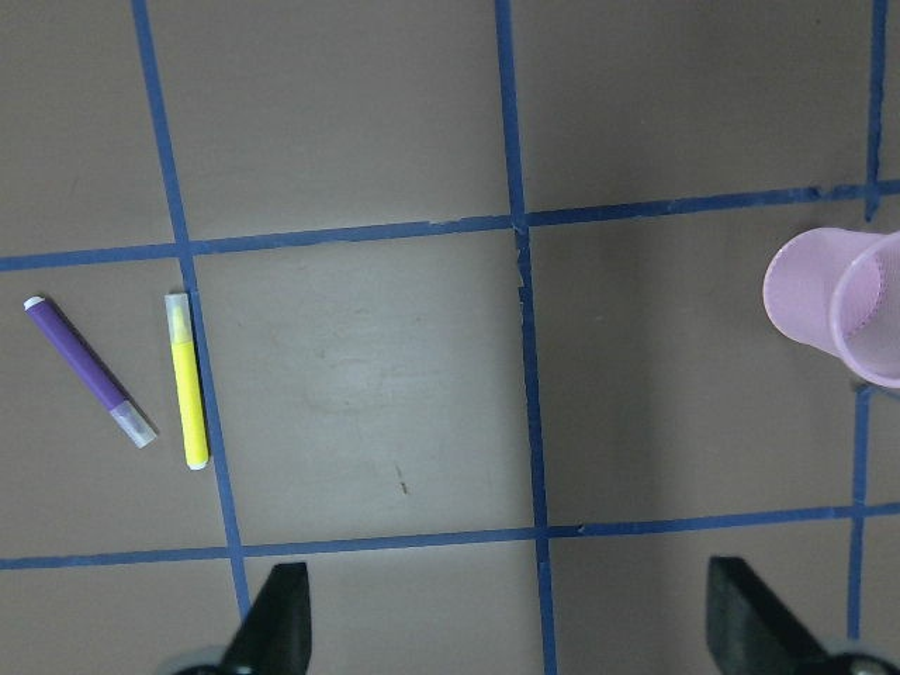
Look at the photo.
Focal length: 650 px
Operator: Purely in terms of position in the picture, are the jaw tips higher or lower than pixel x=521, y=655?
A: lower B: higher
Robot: B
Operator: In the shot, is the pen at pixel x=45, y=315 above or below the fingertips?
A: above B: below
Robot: A
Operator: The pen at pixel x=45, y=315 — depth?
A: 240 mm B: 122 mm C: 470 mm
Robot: C
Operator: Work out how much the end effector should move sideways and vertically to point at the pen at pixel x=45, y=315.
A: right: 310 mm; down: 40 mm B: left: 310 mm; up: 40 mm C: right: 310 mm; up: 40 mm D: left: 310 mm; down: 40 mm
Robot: B
